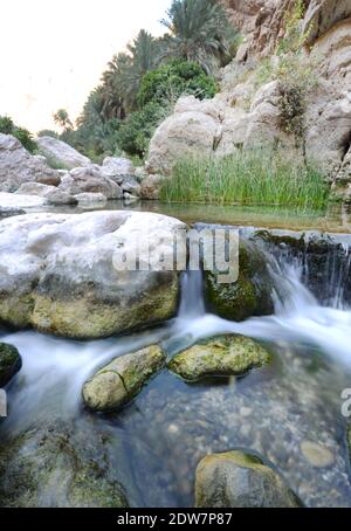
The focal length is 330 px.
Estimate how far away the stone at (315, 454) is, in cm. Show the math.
Edge pixels: (300, 448), (334, 459)
Real size ≈ 15.9 cm
Apparent size = √((334 − 300)² + (459 − 448)²) = 36 px
Distance from the camera = focal length × real size / apparent size = 330 × 15.9 / 36 = 145.8 cm
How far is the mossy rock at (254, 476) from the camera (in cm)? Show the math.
Edge pixels: (194, 501), (301, 501)
Real size ≈ 40.0 cm
Apparent size = 301 − 194 = 107 px
Distance from the camera = focal length × real size / apparent size = 330 × 40.0 / 107 = 123.4 cm
